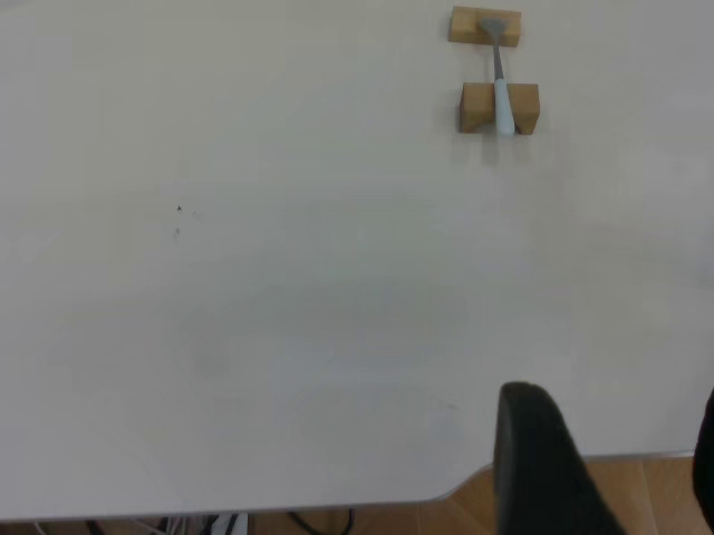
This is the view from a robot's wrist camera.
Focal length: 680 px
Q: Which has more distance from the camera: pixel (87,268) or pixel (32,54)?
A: Pixel (32,54).
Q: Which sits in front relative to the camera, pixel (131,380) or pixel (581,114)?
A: Pixel (131,380).
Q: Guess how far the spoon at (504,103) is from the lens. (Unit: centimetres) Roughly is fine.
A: ~54 centimeters.
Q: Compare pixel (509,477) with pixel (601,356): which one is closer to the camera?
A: Pixel (509,477).
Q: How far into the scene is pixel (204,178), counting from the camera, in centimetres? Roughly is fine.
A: ~56 centimeters.
